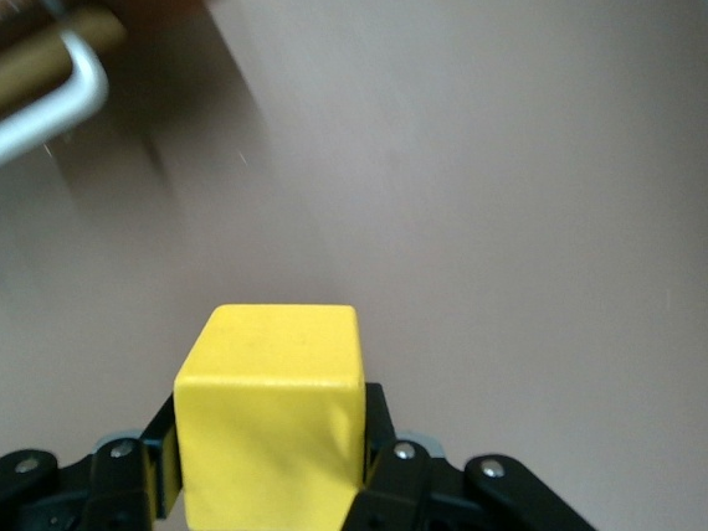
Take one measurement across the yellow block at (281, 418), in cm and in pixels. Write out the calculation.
Physical span ~ 4.7 cm
Endpoints: (177, 418), (364, 418)
Span in the image = 364 - 177 = 187 px
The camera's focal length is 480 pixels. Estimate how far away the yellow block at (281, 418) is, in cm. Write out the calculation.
Depth = focal length * physical span / span in the image = 480 * 4.7 / 187 = 12.1 cm
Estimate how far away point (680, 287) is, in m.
0.357
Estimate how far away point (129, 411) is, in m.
0.390
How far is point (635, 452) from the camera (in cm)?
35.7
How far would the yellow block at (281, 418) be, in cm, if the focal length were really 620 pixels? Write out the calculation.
Depth = focal length * physical span / span in the image = 620 * 4.7 / 187 = 15.6 cm
